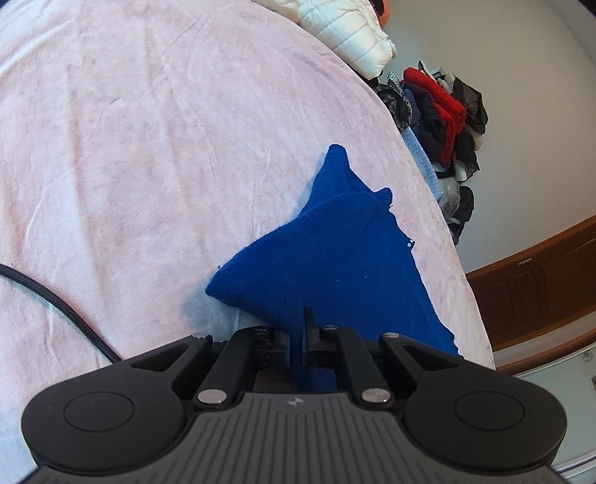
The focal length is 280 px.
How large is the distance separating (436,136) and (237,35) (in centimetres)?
158.1

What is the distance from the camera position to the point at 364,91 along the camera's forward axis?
566mm

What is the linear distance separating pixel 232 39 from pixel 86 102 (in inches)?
8.40

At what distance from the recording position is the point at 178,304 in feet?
0.399

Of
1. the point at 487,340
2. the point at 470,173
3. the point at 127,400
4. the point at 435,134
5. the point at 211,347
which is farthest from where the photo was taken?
the point at 470,173

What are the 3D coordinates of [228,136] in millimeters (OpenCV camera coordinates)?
(-48, -81, 190)

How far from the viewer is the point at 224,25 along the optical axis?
0.249 metres

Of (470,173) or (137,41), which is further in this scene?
(470,173)

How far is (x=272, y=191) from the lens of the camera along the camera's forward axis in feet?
0.678

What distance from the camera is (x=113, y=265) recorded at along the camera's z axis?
0.104 meters

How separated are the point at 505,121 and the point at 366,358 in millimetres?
2524

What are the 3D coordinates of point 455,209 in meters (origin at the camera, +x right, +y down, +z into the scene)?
(1.148, -0.272, 1.755)

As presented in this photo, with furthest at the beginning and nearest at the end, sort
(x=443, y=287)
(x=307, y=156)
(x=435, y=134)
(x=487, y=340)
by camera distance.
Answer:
1. (x=435, y=134)
2. (x=487, y=340)
3. (x=443, y=287)
4. (x=307, y=156)

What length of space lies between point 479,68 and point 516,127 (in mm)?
596

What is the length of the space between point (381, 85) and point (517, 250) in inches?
79.91

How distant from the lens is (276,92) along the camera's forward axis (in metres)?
0.269

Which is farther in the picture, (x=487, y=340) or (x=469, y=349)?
(x=487, y=340)

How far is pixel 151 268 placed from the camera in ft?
0.385

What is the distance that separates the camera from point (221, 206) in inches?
6.44

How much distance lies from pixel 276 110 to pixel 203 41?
0.352 feet

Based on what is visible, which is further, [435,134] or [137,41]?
[435,134]

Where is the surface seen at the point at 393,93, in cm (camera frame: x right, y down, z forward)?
(30.4, -47.2, 72.6)

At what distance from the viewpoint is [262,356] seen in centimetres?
9.3
